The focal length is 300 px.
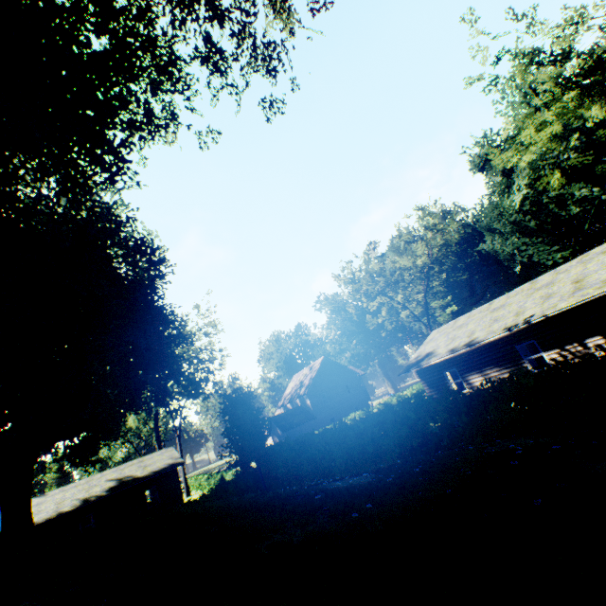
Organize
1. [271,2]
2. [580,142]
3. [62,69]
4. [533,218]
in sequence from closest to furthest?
[62,69] → [271,2] → [580,142] → [533,218]

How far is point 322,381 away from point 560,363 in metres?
39.6

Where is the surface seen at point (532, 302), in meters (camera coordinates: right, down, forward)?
(12.67, -0.03, 16.72)

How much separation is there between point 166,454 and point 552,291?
3713 centimetres

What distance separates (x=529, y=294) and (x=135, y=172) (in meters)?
24.0

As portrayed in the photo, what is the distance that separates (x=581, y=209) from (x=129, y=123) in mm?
56741

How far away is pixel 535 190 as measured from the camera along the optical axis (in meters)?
47.4

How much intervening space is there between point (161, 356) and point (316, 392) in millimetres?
25521

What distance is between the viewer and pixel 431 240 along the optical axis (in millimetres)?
36219

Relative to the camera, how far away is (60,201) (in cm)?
1358

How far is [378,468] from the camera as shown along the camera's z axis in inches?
282

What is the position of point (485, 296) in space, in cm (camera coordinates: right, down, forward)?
(4576, -155, 7606)

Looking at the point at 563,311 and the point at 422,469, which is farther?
the point at 563,311

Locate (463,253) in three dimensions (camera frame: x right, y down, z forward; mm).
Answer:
(32559, -10085, 61469)

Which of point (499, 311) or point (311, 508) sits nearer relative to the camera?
point (311, 508)

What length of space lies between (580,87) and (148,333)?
1315 inches

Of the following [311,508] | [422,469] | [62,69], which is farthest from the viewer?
[62,69]

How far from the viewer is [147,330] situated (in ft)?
61.4

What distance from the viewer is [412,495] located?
8.71 ft

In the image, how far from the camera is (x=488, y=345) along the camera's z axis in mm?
17938

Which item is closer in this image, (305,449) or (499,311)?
(305,449)

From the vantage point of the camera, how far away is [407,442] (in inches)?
462

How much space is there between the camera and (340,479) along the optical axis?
676 cm
